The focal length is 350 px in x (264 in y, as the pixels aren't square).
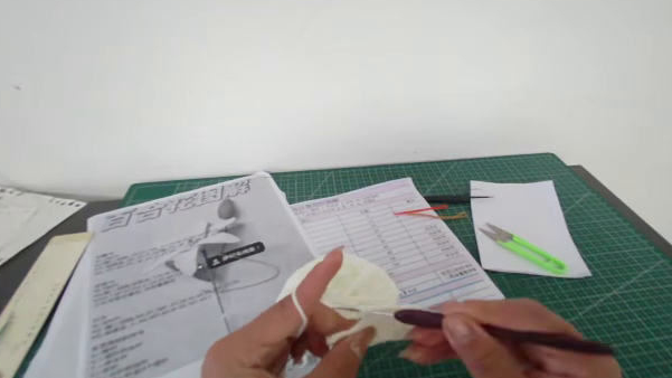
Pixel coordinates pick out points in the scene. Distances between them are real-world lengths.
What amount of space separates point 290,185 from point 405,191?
0.150 metres

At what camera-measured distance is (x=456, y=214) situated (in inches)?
16.72

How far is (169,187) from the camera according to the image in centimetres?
47.7

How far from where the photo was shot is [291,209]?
17.34 inches

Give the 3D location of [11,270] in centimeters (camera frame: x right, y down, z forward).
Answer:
(-31.6, 10.2, 39.8)

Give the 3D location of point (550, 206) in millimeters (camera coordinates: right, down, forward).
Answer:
(254, 28, 408)

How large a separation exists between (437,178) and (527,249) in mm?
157

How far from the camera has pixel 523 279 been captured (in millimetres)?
359

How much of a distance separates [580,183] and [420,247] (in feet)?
0.862

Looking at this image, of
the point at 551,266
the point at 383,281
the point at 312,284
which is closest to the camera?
the point at 312,284

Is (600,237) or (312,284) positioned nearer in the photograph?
(312,284)

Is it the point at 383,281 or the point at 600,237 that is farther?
the point at 600,237

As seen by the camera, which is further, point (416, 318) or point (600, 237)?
point (600, 237)

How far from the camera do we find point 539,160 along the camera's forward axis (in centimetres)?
50.0

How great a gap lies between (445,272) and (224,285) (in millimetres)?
215

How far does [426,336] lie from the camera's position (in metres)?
0.200

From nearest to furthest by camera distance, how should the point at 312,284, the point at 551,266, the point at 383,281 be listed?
the point at 312,284, the point at 383,281, the point at 551,266

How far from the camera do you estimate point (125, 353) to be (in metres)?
0.331

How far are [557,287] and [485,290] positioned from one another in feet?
0.237

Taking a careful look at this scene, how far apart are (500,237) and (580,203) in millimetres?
138

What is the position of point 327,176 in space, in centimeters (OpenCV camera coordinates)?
(-1.1, -2.4, 48.9)

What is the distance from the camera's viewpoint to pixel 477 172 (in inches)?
19.10

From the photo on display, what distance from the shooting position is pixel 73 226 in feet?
1.432
